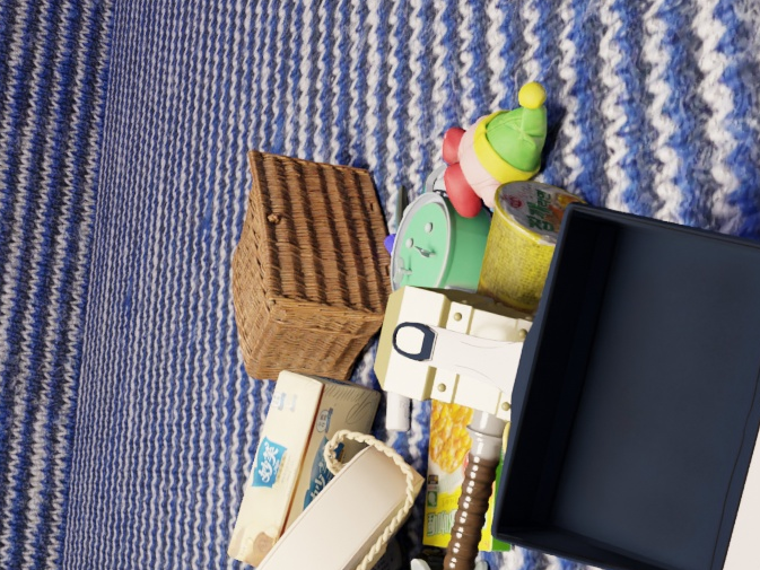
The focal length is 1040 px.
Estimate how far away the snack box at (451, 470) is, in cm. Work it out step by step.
Opposite edges: (452, 403), (445, 547)
True span ≈ 13.8 cm
Span in pixels = √((452 − 445)² + (547 − 403)²) = 144 px
Distance from the camera = focal length × true span ÷ span in pixels = 1040 × 13.8 ÷ 144 = 99.7 cm
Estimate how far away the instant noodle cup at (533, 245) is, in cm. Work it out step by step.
Opposite edges: (545, 183), (495, 300)
True span ≈ 11.0 cm
Span in pixels = √((545 − 495)² + (300 − 183)²) = 127 px
Distance from the camera = focal length × true span ÷ span in pixels = 1040 × 11.0 ÷ 127 = 90.1 cm
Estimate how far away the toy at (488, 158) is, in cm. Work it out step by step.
Opposite edges: (444, 182), (547, 120)
True span ≈ 11.2 cm
Span in pixels = √((547 − 444)² + (182 − 120)²) = 120 px
Distance from the camera = focal length × true span ÷ span in pixels = 1040 × 11.2 ÷ 120 = 97.1 cm
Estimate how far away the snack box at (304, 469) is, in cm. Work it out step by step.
Opposite edges: (313, 376), (254, 566)
True span ≈ 22.0 cm
Span in pixels = √((313 − 254)² + (566 − 376)²) = 199 px
Distance from the camera = focal length × true span ÷ span in pixels = 1040 × 22.0 ÷ 199 = 115.0 cm
